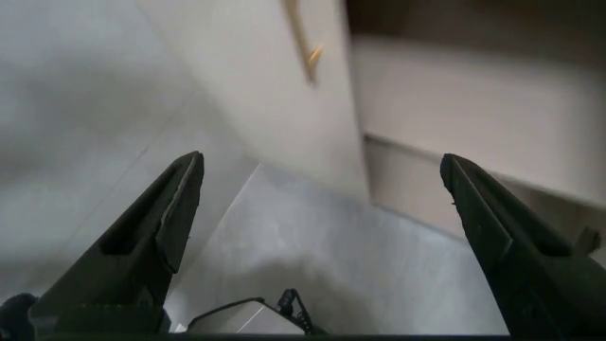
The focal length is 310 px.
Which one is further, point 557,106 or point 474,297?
point 474,297

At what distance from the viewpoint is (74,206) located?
60.0 centimetres

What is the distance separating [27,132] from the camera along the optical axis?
49.8cm

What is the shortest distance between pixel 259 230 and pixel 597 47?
2.796 ft

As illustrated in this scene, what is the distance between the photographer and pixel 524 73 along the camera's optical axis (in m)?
0.48

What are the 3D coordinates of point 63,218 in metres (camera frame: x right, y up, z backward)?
(-0.461, -0.096, -0.593)

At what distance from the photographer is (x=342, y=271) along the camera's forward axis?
84.1 cm

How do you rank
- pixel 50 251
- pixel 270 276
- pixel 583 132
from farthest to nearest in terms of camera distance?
pixel 270 276 → pixel 50 251 → pixel 583 132

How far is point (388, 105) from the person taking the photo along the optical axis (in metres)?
0.51

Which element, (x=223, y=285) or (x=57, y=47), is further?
(x=223, y=285)

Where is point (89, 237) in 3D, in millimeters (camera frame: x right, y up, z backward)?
(-451, -145, -650)

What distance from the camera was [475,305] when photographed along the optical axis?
2.362 feet

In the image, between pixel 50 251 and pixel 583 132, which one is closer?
pixel 583 132

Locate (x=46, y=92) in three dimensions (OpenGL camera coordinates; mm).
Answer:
(-416, 125, -499)

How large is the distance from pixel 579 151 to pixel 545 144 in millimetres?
38

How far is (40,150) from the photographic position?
52.0 centimetres

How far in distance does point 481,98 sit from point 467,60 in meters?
0.09

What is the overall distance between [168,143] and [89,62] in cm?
23.3

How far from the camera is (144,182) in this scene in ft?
2.32

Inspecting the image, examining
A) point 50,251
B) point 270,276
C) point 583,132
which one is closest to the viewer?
point 583,132

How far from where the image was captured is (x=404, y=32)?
58.9cm

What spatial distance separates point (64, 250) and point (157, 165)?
0.25 meters

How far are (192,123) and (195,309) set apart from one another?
0.56m
